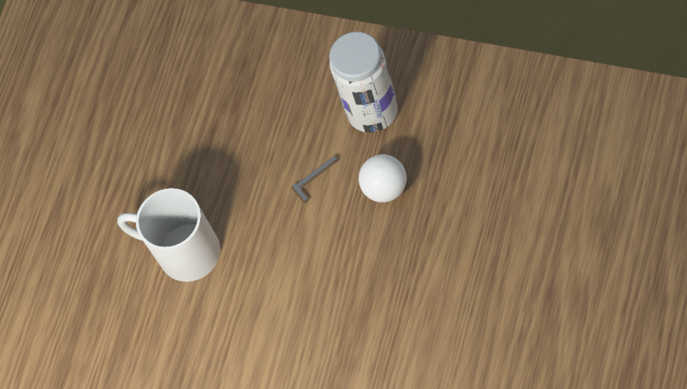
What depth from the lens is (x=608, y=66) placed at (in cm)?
208.0

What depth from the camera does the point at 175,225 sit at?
6.800ft

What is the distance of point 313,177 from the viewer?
81.70 inches

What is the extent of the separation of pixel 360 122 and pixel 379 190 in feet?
0.332

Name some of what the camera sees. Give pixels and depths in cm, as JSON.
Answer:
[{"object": "ball", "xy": [382, 178], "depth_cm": 200.7}, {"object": "mug", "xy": [172, 228], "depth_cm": 207.3}]

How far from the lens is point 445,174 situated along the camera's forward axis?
2.056 meters

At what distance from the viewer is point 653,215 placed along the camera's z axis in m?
1.995

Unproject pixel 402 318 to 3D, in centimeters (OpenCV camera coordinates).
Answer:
(6.8, 14.4, 199.2)

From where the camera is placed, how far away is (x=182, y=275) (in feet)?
6.677

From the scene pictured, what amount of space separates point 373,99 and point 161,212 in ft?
0.930

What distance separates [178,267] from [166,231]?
0.241ft

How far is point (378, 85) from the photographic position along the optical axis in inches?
78.47

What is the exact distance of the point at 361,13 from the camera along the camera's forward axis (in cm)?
301.0

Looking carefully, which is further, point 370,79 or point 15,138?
point 15,138

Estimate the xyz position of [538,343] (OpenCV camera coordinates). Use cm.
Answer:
(22.1, 16.9, 195.5)

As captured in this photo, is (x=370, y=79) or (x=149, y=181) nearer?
(x=370, y=79)

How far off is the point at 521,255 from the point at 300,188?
279mm

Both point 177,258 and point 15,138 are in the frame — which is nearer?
point 177,258
